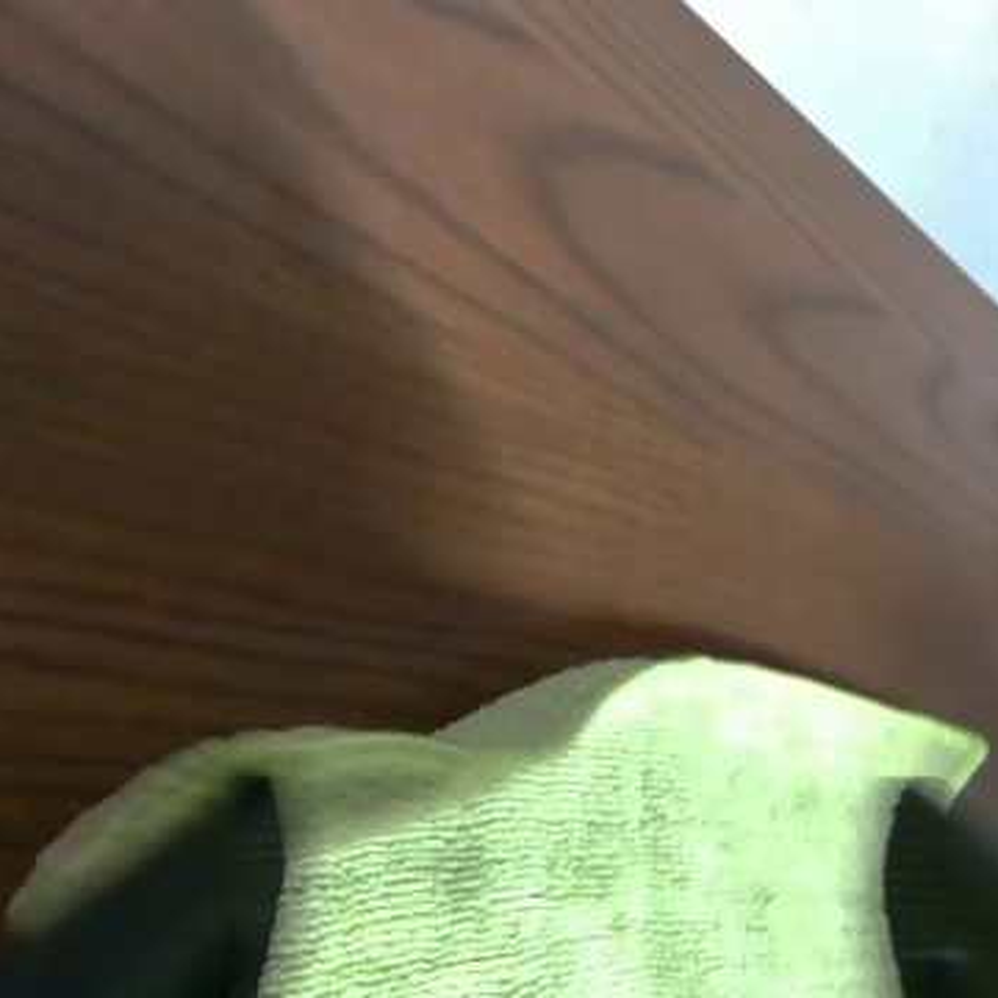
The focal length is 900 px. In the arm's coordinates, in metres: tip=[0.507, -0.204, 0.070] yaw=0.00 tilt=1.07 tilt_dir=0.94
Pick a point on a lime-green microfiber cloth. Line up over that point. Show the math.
Lime-green microfiber cloth: at (619, 841)
Going straight down, the gripper lands at: (217, 809)
Error right in the image ≈ 0.091 m
Error up in the image ≈ -0.005 m
Image right, in the arm's axes = (cos(yaw), sin(yaw)) = (cos(0.00), sin(0.00)) = (1.000, 0.000)
Image up, in the arm's axes = (-sin(yaw), cos(yaw)) = (0.000, 1.000)
Move = error right × image right + error up × image up = 0.091 × (1.000, 0.000) + (-0.005) × (0.000, 1.000) = (0.091, -0.005) m
Target = tip + move = (0.507, -0.204) + (0.091, -0.005) = (0.598, -0.209) m
Distance to move = √(0.091² + (-0.005)²) = 0.091 m
Already lined up (within 0.02 m)? 0.091 ≥ 0.02, so no
